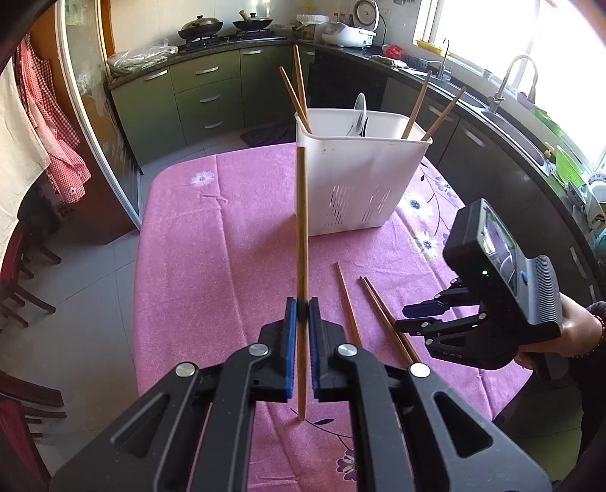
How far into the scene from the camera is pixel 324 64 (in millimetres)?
1077

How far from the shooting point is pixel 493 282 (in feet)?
0.356

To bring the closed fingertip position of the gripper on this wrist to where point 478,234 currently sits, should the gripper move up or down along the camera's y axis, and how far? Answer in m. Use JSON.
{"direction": "up", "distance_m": 0.043}

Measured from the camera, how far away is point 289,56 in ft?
4.111

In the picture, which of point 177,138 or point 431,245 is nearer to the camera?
point 431,245

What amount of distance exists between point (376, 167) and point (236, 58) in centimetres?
154.0

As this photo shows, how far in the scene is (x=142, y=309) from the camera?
0.793 feet

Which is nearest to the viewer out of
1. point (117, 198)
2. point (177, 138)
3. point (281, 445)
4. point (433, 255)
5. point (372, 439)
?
point (372, 439)

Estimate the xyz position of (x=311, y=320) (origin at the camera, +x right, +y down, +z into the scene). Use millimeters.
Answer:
(5, 33, 103)

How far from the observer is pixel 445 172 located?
81.5 cm

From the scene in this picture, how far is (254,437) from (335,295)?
0.629ft

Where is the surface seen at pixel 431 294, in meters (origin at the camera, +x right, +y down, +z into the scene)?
(0.180, 0.064, 0.281)

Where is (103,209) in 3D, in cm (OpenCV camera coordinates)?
(-103.5, -20.1, 88.3)

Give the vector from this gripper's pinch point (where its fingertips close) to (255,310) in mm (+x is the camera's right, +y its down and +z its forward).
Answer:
(-51, 37, 128)

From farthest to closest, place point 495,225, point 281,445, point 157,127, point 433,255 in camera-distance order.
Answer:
point 157,127 → point 433,255 → point 281,445 → point 495,225

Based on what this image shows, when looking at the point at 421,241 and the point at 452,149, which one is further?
the point at 452,149

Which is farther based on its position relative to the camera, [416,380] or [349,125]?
[349,125]

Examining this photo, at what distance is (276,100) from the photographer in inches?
60.86

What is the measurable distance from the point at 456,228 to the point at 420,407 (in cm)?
13.5

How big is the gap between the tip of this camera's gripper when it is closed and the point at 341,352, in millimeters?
54

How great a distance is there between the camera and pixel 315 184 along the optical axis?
23.2cm

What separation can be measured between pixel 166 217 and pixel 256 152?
0.685 ft

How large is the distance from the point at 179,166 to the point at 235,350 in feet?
1.172

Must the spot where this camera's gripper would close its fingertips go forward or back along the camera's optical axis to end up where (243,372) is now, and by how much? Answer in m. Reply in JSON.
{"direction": "back", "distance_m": 0.063}

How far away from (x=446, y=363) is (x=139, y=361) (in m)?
0.380

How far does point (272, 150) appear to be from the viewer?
42.4 centimetres

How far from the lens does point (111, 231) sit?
1035 mm
